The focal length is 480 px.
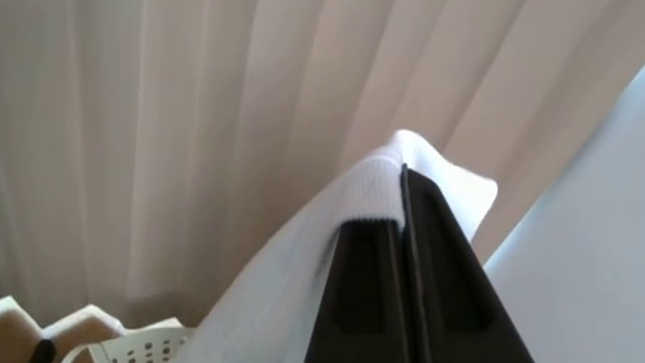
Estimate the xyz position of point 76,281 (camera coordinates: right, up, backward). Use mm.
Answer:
(-592, -244, -1179)

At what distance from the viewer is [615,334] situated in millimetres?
679

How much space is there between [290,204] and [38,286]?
64.4 centimetres

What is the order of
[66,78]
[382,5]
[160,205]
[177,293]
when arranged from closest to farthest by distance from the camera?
[382,5] < [66,78] < [160,205] < [177,293]

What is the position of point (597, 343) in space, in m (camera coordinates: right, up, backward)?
(0.439, -0.258, -0.707)

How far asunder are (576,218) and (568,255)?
68 millimetres

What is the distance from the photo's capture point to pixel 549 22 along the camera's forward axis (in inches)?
27.29

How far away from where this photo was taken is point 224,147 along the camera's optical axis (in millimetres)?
868

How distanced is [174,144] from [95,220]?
1.033 ft

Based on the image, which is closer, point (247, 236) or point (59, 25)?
point (59, 25)

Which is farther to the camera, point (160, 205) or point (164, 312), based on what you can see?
point (164, 312)

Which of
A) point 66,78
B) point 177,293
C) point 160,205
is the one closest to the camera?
point 66,78

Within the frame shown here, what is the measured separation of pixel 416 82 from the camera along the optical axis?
2.515 feet

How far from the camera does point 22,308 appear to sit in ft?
3.92

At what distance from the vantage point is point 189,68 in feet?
2.53

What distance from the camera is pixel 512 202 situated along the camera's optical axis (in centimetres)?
93.2

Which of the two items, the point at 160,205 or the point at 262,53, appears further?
the point at 160,205

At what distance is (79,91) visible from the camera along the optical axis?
0.83 meters

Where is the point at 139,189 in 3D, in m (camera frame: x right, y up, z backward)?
(-0.343, -0.016, -0.927)

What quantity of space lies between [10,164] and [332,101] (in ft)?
1.94

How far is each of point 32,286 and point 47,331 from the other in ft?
0.51

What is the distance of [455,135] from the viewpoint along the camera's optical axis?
32.79 inches

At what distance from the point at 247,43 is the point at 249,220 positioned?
0.39m
